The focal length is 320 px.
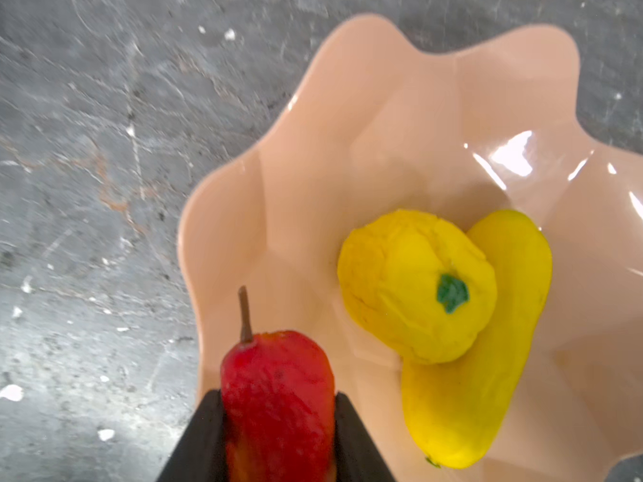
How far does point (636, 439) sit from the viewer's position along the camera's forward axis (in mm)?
186

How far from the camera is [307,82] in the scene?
12.8cm

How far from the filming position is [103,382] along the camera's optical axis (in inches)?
6.44

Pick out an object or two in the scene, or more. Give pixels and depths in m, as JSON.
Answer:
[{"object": "long yellow fruit", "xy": [483, 383], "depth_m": 0.158}, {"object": "stubby yellow fruit", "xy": [413, 283], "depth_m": 0.148}, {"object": "red mango-like fruit", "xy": [275, 369], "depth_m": 0.074}, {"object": "fruit bowl", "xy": [408, 124], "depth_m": 0.169}]

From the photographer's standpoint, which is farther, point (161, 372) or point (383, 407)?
point (383, 407)

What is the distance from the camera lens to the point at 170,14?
0.167 m

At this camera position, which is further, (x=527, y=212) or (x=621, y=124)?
(x=621, y=124)

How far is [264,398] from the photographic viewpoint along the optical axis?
2.87 inches

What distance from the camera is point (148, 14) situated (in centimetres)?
16.3

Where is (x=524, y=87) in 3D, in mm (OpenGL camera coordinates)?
(97, 71, -166)

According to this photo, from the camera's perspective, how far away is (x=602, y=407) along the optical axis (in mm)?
194

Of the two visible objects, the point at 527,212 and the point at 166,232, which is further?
the point at 527,212

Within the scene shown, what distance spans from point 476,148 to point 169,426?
222mm

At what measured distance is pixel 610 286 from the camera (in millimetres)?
196

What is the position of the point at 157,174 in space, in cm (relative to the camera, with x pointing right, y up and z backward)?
(-9.2, 3.5, -16.7)

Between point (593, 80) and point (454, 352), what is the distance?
0.230m

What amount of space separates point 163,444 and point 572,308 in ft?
0.786

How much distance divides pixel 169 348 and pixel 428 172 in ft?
0.564
